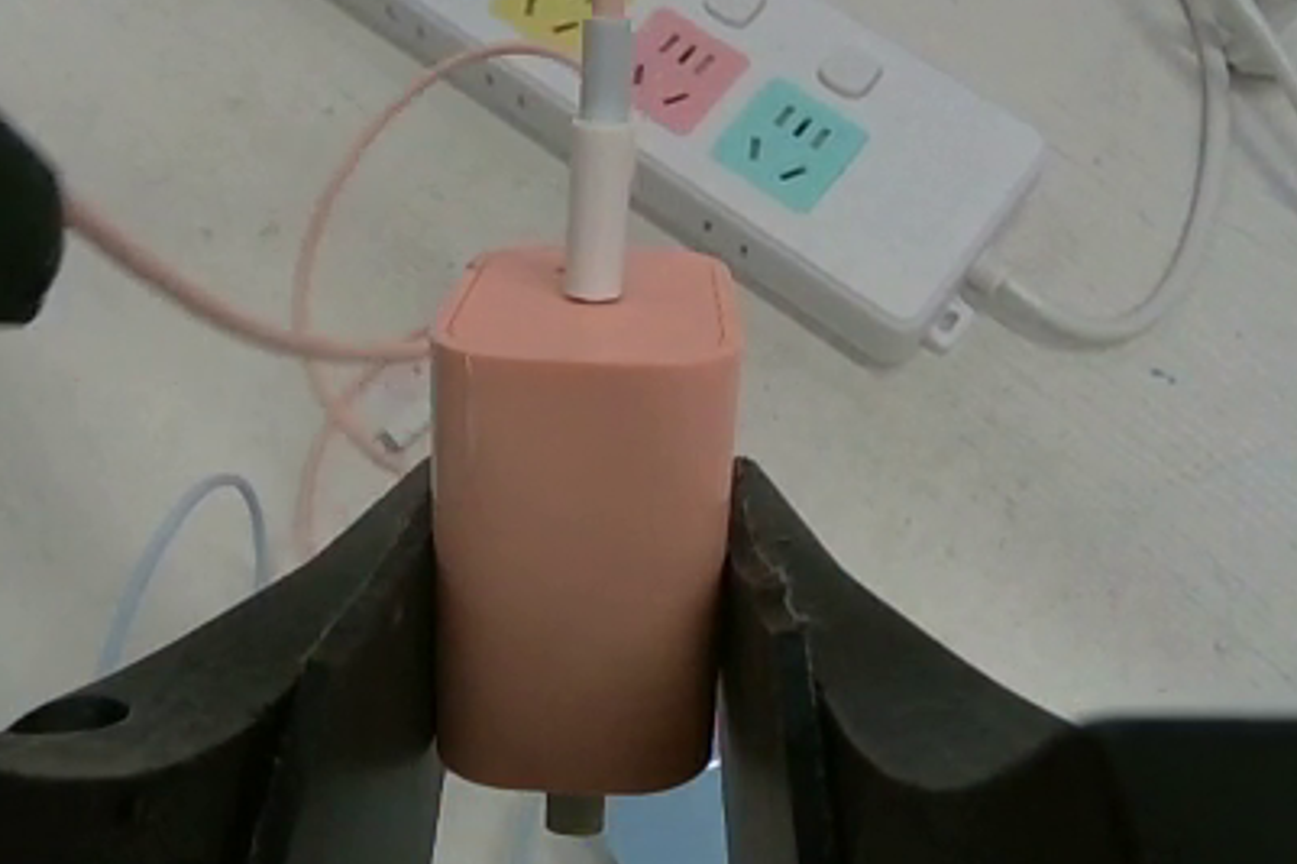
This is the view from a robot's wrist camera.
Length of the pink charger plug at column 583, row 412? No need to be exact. Around 5cm.
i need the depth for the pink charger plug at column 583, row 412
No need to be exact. Around 11cm.
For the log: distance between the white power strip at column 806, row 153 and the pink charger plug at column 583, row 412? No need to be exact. Around 27cm.
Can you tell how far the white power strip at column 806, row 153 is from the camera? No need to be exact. Around 36cm.
